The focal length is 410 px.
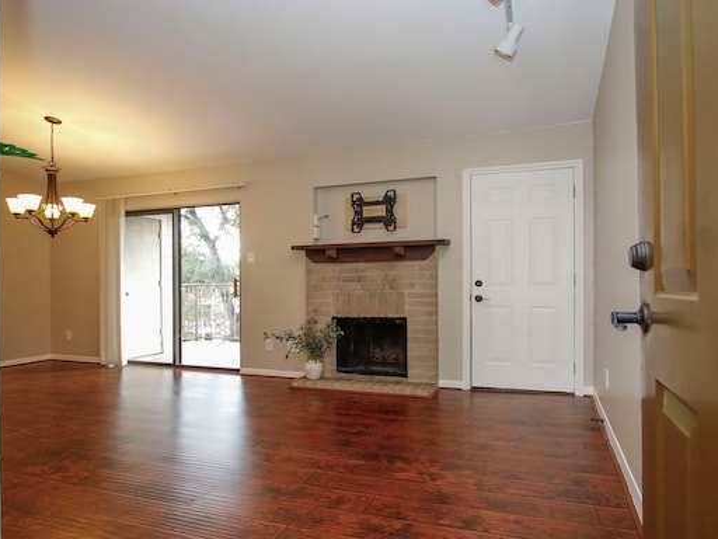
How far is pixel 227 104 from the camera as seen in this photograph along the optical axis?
3.45 meters

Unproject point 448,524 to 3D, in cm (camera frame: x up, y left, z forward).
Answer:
(-106, -38, 168)

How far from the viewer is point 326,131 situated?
3899 millimetres

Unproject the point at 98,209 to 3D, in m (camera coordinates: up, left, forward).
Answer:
(0.78, 3.39, 5.61)

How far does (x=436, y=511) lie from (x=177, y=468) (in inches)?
58.6

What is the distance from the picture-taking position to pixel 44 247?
5986mm

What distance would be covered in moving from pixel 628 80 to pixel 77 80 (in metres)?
3.61

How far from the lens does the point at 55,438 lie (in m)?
2.91

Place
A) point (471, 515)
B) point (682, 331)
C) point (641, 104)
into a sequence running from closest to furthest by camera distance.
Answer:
1. point (682, 331)
2. point (641, 104)
3. point (471, 515)

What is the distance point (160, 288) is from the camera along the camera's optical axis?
5755mm

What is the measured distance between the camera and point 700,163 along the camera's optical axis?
0.51 metres

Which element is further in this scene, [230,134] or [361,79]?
[230,134]

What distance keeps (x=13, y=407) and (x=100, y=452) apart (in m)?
1.68

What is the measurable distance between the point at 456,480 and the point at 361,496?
1.64 feet

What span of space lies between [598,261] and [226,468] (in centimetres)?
300

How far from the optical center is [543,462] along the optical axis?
2.23m

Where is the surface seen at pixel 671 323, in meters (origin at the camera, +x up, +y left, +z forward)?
(-0.09, -0.51, 0.63)

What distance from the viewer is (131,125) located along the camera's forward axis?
3903 millimetres

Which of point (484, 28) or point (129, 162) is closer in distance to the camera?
point (484, 28)

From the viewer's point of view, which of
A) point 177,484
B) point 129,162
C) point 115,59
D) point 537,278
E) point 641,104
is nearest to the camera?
point 641,104

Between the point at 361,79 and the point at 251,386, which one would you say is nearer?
the point at 361,79

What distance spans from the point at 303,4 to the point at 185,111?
1797 mm

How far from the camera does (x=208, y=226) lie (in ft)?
17.7
